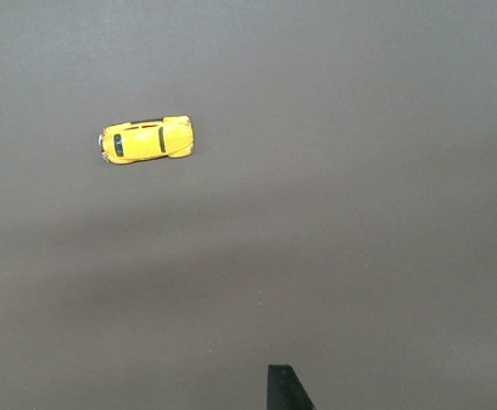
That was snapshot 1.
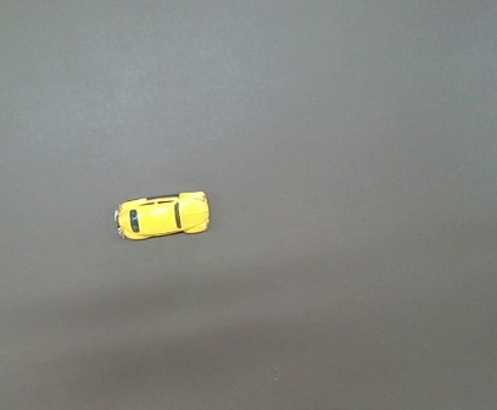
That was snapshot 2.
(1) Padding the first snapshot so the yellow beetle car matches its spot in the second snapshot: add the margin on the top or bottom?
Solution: top
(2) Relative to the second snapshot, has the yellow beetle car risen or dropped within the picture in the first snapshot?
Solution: risen
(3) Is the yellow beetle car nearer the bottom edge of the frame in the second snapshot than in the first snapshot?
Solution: yes
